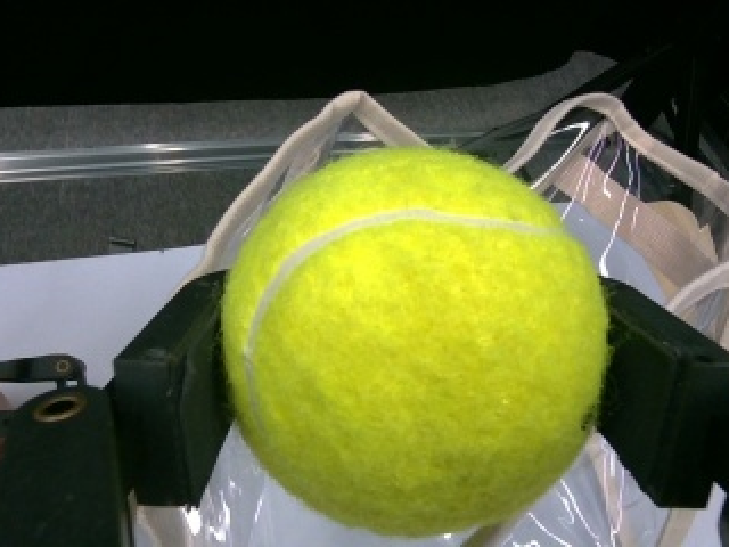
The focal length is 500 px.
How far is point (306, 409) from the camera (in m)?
0.072
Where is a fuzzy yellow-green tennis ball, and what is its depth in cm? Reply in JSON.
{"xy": [415, 343], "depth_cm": 6.8}
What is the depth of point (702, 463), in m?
0.072
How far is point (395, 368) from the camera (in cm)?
6.8
